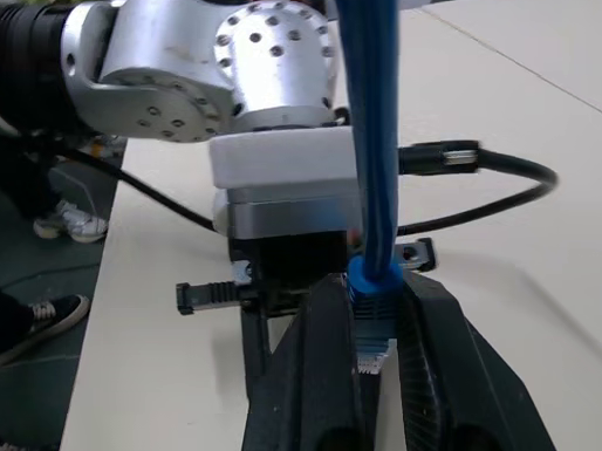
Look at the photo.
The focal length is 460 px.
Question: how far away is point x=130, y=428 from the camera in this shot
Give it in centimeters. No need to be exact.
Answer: around 20 cm

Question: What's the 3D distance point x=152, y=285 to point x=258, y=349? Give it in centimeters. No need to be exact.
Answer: around 12 cm

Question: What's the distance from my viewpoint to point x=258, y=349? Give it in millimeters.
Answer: around 172 mm

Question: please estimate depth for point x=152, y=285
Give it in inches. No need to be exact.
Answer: around 11 in

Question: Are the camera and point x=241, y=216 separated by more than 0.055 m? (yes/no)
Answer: yes

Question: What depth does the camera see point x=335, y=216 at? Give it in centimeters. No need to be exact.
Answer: around 14 cm

